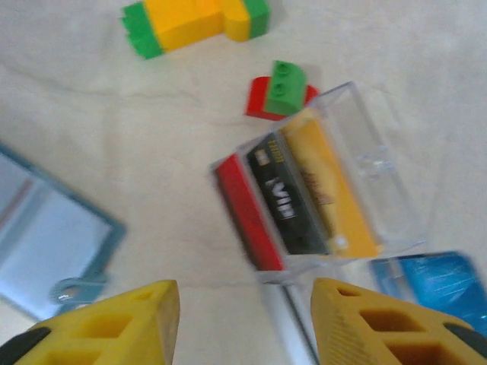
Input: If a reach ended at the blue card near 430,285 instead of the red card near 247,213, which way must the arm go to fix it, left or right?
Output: Left.
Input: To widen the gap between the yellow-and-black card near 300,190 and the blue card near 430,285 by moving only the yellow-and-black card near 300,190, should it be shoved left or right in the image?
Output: Left.
